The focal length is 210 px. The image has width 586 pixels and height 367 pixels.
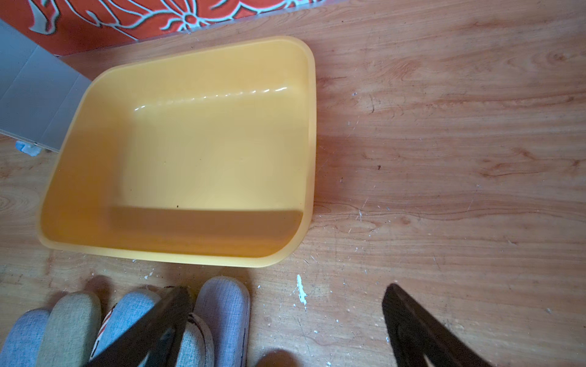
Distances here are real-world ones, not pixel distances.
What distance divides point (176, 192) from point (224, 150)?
0.094m

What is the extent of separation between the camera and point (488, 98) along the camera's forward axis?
0.794 feet

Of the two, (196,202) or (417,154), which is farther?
(196,202)

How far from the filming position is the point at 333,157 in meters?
0.267

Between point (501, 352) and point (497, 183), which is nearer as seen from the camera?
point (501, 352)

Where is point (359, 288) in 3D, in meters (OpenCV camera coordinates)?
(0.077, 0.108, 0.217)

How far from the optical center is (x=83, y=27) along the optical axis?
46.0cm

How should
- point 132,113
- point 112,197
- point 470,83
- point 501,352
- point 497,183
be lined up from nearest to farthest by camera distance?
point 501,352 → point 497,183 → point 470,83 → point 112,197 → point 132,113

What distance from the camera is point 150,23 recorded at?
17.39 inches

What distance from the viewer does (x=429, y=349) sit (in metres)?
0.067

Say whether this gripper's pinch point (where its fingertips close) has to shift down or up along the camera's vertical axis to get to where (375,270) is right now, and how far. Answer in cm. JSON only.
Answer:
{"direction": "down", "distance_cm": 4.0}

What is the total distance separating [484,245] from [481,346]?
8.3 centimetres

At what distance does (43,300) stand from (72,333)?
12.4 centimetres

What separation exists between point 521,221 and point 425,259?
3.76 inches

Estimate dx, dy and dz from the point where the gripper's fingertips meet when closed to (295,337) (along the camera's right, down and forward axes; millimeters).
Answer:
(8, 106, 124)

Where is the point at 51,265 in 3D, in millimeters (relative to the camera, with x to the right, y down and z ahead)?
(-379, 128, 329)

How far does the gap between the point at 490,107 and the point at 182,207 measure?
40.9 centimetres

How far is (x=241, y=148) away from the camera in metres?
0.302

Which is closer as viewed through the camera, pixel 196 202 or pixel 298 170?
pixel 298 170

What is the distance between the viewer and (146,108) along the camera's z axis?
1.219 feet

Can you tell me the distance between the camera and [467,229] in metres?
0.210

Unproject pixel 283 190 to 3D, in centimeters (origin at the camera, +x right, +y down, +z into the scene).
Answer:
(-0.5, 1.4, 26.9)

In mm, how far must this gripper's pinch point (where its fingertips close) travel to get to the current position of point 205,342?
145

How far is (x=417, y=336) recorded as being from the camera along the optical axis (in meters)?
0.073

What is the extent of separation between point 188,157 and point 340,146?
0.231 meters

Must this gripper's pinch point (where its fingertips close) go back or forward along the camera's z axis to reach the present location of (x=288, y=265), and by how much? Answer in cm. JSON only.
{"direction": "forward", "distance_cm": 14.7}

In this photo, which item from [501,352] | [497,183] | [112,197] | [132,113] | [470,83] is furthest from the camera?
[132,113]
